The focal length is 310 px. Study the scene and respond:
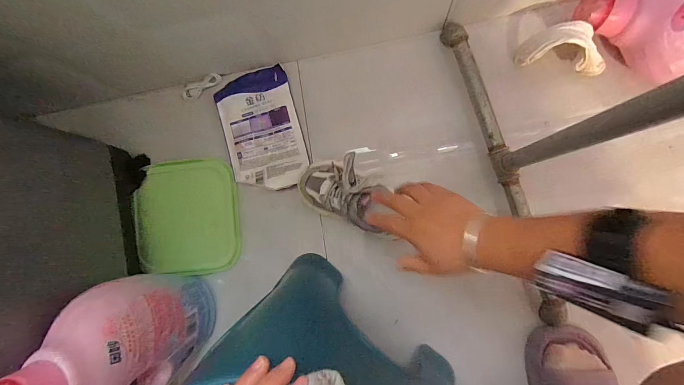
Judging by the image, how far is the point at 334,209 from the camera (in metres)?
0.472

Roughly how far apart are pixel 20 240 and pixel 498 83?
0.657 m

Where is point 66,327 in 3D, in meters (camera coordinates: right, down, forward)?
(-0.295, 0.144, 0.328)

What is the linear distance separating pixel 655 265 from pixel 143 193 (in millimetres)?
654

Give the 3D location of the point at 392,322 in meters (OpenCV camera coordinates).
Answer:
(0.083, 0.214, 0.505)

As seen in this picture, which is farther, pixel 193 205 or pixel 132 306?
pixel 193 205

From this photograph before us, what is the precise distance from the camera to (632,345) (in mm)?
489

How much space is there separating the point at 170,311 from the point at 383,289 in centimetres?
32.1

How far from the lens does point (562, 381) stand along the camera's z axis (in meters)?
0.449

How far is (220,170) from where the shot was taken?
0.540 meters

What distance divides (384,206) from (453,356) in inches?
11.66

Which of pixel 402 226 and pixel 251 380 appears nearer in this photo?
pixel 251 380

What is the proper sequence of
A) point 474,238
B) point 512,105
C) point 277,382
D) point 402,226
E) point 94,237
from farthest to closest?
point 512,105
point 94,237
point 402,226
point 474,238
point 277,382

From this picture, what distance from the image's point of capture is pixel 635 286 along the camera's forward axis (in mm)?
199

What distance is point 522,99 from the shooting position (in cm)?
50.9

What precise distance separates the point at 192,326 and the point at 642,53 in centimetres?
77.5

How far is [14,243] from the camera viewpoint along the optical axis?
290mm

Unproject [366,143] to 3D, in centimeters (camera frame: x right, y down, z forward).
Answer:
(4.5, -8.8, 55.4)

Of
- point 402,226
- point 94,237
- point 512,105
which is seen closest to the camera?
point 402,226

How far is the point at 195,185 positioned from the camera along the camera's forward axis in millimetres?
531

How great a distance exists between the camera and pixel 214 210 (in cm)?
54.0

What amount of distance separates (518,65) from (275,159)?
0.435 m

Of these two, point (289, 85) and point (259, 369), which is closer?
point (259, 369)
